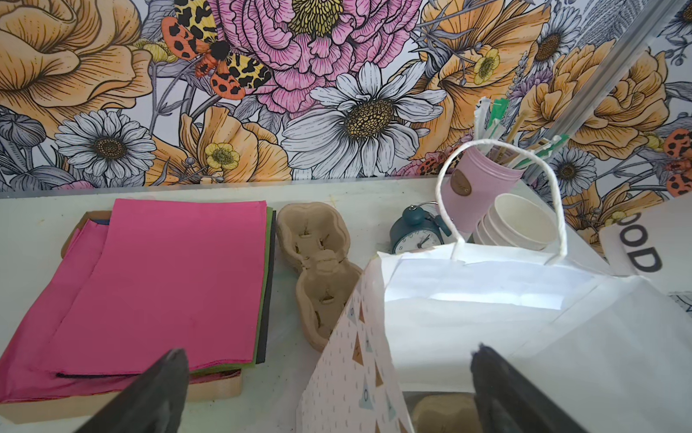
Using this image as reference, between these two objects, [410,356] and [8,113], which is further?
[8,113]

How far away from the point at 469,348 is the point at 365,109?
41.8 centimetres

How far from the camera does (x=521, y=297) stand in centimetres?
23.1

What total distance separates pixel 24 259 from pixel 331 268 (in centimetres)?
39.6

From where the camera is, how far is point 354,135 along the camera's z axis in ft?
1.935

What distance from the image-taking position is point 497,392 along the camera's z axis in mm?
88

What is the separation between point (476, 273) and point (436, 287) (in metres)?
0.028

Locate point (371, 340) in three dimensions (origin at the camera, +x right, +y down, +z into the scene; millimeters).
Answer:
(13, 59, 155)

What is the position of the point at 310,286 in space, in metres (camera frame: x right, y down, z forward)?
(-0.050, 0.086, 0.395)

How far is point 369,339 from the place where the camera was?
0.159 metres

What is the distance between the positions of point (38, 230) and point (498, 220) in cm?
63.9

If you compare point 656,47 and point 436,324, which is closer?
point 436,324

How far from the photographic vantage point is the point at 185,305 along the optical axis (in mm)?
326

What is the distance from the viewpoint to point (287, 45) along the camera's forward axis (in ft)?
1.408

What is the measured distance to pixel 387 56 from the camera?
0.497 metres

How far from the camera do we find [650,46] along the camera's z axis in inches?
25.15

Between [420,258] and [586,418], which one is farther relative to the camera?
[586,418]

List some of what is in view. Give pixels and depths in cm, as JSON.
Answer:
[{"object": "gift bag", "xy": [354, 378], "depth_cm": 17.3}]
